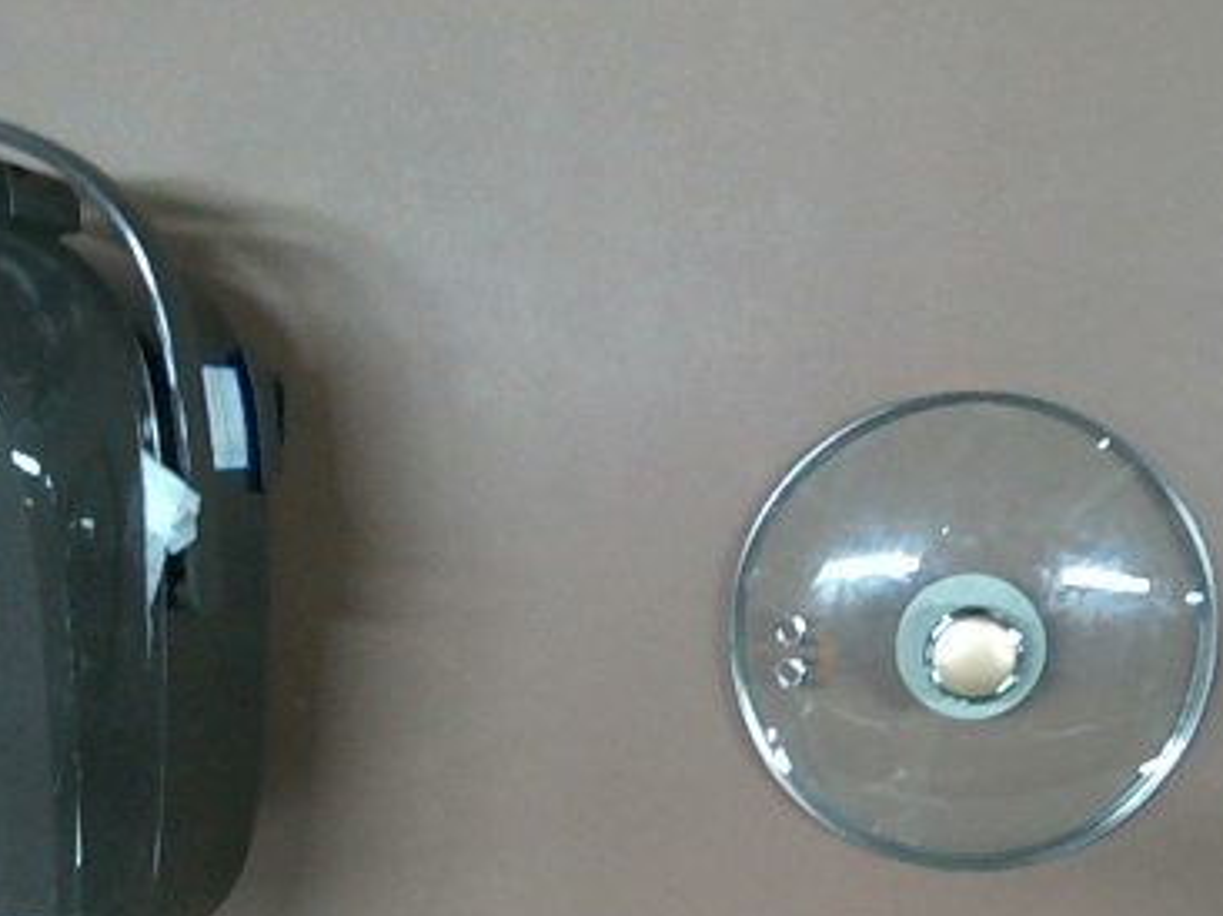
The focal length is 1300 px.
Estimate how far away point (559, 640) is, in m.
0.664
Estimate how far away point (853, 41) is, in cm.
61.1
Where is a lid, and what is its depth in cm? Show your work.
Location: (974, 590)
Endpoints: (730, 630), (1214, 630)
Apparent size = 1214 - 730 = 484 px
Actual size: about 24.0 cm
Depth = focal length * actual size / apparent size = 1300 * 24.0 / 484 = 64.5 cm
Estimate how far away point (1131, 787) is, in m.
0.652
